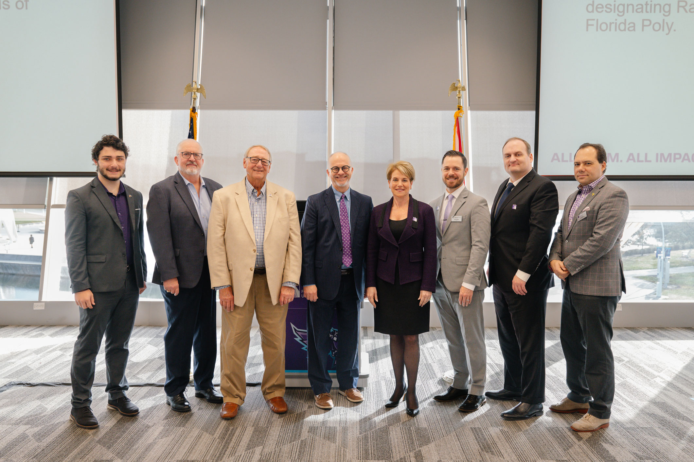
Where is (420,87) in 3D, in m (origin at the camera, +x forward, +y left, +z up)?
(4.57, -0.85, 1.65)

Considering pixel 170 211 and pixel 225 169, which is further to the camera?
pixel 225 169

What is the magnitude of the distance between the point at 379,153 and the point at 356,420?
2.95 metres

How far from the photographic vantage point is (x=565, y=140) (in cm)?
436

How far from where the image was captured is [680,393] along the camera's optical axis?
2.97m

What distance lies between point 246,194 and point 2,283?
4.10 m

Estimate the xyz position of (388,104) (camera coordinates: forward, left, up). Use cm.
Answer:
(457, -48, 145)

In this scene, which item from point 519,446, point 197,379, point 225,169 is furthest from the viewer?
point 225,169

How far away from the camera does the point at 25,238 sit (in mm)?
4742

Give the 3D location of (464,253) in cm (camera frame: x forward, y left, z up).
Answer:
(262, -77, -15)

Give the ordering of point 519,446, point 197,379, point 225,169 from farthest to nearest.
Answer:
point 225,169 > point 197,379 > point 519,446

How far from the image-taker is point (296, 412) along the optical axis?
2.65m

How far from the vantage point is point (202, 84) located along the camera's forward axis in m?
4.56

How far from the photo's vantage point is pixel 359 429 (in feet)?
8.00

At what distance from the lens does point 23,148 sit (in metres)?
4.37

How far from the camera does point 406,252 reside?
8.31ft

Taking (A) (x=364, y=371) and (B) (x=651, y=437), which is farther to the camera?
(A) (x=364, y=371)

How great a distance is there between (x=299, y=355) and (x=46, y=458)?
61.6 inches

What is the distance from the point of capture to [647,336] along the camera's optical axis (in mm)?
4320

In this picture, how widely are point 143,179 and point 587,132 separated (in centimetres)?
498

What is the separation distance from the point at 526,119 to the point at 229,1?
3.66 metres

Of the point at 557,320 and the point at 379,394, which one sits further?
the point at 557,320

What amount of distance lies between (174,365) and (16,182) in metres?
3.48
